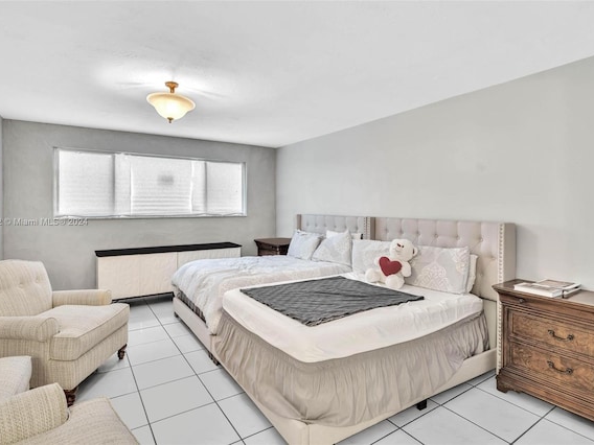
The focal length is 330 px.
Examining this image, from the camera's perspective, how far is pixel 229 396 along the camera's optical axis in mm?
2421

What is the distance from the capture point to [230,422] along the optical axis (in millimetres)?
2124

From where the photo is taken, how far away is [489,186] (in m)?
2.99

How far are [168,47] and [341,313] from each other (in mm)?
2105

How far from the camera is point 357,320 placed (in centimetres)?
213

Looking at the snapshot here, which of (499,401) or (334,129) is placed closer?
(499,401)

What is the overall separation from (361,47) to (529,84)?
152cm

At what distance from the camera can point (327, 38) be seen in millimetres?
2086

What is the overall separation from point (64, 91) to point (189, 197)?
2.47 metres

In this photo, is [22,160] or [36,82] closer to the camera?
[36,82]

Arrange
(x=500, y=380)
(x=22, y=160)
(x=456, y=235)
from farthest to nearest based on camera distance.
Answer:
(x=22, y=160)
(x=456, y=235)
(x=500, y=380)

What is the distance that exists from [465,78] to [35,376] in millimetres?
3902

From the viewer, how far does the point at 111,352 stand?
8.84ft

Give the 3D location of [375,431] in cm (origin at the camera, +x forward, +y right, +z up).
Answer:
(205, 49, -129)

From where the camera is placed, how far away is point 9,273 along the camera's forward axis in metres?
2.50

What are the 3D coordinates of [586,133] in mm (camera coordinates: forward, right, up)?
(2428, 2072, 642)

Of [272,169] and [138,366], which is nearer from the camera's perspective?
[138,366]

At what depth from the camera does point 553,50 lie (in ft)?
7.47

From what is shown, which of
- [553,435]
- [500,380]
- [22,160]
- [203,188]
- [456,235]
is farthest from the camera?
[203,188]

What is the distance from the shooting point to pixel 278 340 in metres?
2.03

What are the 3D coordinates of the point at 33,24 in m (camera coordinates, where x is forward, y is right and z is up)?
(1.90, -1.54, 1.16)

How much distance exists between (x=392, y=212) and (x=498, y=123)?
1.37 metres

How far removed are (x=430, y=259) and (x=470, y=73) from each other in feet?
5.18
